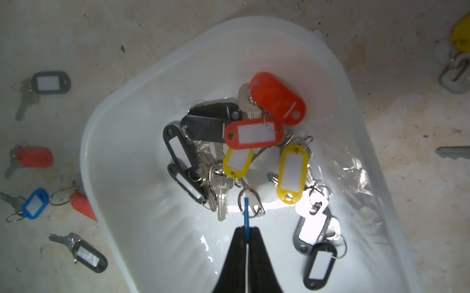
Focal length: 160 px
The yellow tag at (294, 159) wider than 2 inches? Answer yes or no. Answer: no
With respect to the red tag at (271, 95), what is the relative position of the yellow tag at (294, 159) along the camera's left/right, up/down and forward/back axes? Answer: 0.8 inches to the right / 1.7 inches down / 0.5 inches forward
